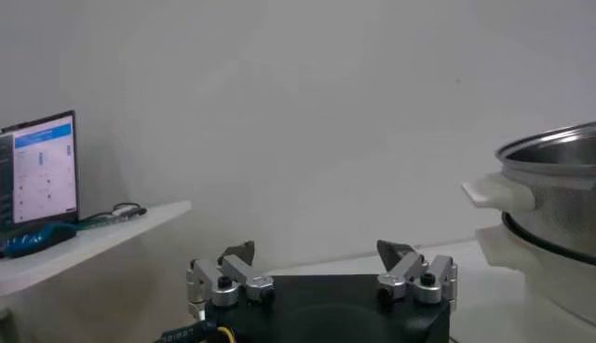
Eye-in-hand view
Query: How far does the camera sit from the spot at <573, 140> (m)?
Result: 0.365 metres.
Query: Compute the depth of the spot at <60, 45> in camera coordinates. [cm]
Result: 75.3 centimetres.
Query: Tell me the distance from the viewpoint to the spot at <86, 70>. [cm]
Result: 74.9 centimetres.
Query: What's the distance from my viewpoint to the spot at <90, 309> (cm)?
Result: 84.6 centimetres.
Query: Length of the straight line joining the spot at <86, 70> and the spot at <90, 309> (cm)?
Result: 64.5 centimetres.
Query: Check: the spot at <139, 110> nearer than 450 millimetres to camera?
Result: No.
